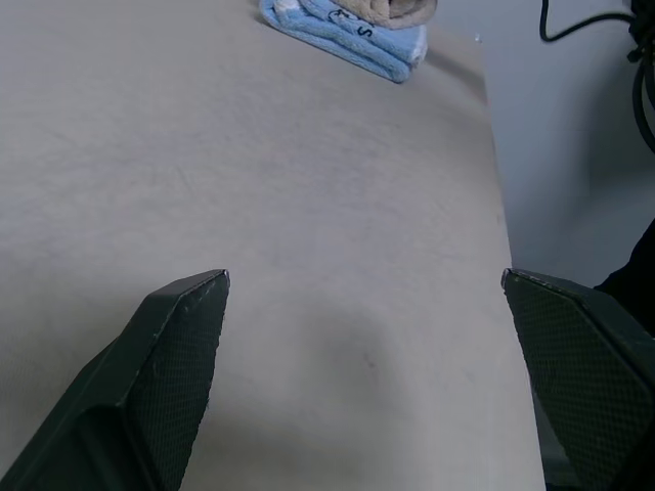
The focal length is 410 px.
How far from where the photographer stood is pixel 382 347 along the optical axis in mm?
155

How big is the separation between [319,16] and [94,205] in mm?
300

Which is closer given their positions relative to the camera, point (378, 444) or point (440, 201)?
point (378, 444)

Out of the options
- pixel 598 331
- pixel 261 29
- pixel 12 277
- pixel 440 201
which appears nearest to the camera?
pixel 598 331

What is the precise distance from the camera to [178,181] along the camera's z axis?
0.183 metres

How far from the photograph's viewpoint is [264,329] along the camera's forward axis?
142 millimetres

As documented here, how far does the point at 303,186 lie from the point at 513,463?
0.151 metres

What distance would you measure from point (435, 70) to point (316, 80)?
0.192 m

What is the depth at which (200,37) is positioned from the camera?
30.5 centimetres

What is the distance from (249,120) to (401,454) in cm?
19.5

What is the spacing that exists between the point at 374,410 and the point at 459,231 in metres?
0.131

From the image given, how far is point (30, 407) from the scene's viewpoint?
0.104 meters

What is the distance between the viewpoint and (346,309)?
0.161 metres

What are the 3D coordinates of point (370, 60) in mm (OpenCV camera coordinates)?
(41, -176, 375)

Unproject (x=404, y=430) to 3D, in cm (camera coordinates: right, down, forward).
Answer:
(2.6, 6.1, 13.4)

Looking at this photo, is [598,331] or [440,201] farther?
[440,201]

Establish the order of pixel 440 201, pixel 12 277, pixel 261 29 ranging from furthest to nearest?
pixel 261 29
pixel 440 201
pixel 12 277

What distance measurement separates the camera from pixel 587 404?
0.228ft

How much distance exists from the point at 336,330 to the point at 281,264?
36 millimetres

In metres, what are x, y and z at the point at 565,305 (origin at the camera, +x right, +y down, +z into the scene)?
(0.045, 0.011, 0.076)

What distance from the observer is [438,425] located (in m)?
0.140

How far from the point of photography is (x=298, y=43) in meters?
0.368

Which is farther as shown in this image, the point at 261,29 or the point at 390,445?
the point at 261,29
